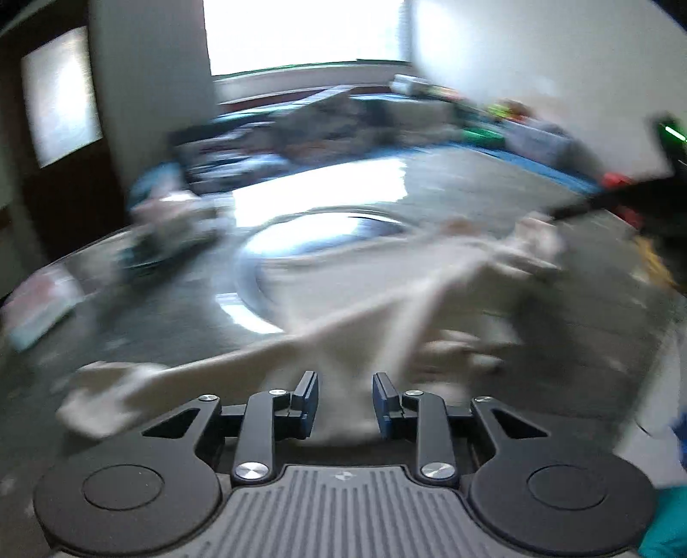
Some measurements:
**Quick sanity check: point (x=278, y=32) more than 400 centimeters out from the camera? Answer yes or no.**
No.

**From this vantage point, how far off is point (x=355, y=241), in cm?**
42.2 centimeters.

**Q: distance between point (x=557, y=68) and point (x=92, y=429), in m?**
2.802 meters.

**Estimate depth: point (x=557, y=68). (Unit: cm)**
143.1 centimeters.

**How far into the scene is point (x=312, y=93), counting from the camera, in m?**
2.202 meters.

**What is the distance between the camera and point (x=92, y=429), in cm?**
20.5 centimeters.

